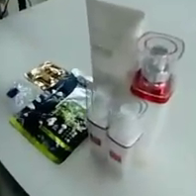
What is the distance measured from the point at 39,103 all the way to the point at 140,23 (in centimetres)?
23.0

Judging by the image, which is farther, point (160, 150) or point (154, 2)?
point (154, 2)

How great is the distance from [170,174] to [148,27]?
396 mm

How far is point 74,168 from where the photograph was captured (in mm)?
258

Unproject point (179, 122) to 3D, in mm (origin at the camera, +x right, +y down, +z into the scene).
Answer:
(124, 40, 303)

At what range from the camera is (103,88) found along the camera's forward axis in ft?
0.63

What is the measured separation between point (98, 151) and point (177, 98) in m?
0.17

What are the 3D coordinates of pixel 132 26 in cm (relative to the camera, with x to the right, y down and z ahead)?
(2.8, -5.9, 16.2)

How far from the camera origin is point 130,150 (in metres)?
0.20

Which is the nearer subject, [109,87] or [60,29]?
[109,87]

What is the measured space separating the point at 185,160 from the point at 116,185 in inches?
3.89

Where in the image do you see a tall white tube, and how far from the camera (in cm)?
(113, 42), 18.1 cm

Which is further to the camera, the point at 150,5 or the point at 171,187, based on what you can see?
the point at 150,5

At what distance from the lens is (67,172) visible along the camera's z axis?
0.25 metres

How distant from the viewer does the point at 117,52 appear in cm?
18.3

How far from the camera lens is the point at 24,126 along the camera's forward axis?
303 millimetres

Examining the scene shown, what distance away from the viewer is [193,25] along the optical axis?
53.3 cm

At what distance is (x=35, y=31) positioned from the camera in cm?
50.7
